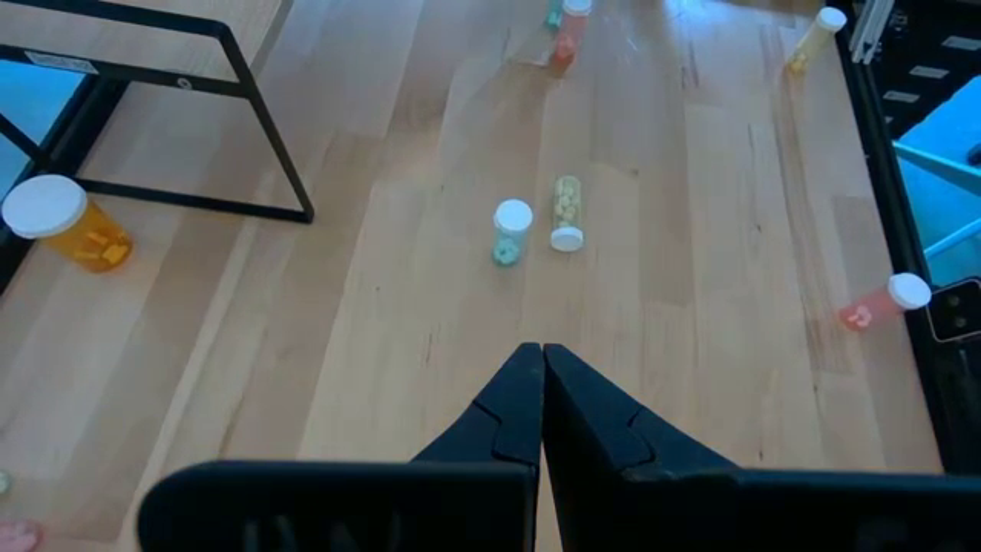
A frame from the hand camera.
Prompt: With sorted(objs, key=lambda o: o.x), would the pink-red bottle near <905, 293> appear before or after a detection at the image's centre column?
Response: After

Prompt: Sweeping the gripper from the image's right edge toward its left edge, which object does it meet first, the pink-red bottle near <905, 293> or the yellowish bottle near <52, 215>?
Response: The pink-red bottle

